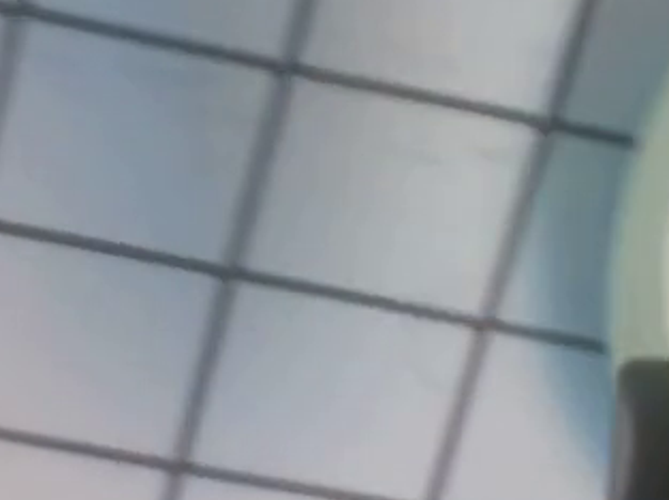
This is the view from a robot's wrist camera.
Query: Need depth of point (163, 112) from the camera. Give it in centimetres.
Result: Estimated at 23.8 centimetres.
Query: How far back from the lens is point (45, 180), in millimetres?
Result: Looks like 241 millimetres.
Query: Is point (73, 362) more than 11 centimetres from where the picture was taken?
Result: yes
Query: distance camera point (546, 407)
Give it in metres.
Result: Looks like 0.246 metres.
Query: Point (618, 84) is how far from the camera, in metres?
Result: Approximately 0.234 metres.
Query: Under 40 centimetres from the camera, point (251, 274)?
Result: yes
